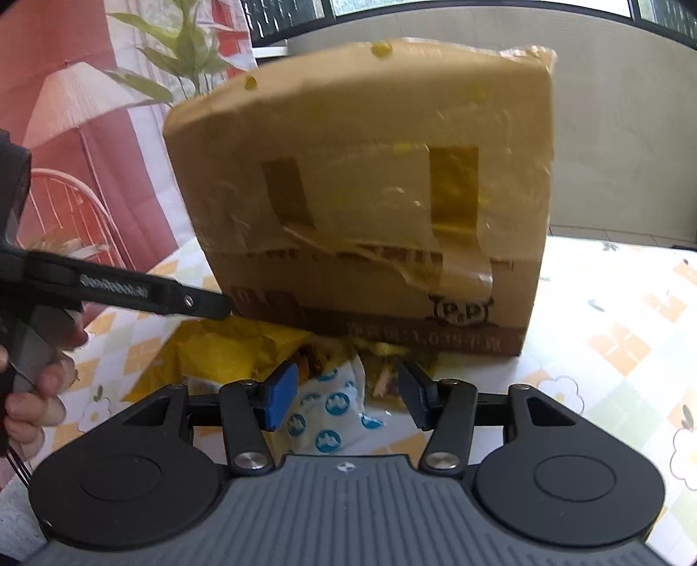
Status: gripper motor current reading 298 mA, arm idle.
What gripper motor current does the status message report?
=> 298 mA
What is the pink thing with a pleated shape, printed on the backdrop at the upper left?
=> a lampshade
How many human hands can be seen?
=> one
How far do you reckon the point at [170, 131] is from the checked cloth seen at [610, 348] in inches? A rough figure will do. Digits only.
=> 17
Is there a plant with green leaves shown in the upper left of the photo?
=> Yes, green leaves are shown in the upper left.
